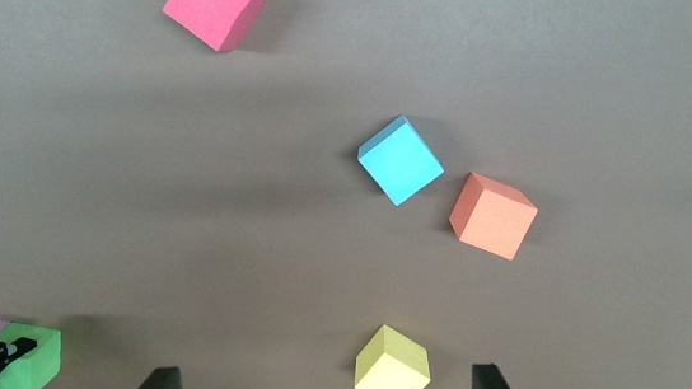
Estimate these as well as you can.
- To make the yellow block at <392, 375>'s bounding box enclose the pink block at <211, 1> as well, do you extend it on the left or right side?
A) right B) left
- B) left
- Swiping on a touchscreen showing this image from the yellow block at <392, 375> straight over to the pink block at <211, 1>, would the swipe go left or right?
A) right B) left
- B) left
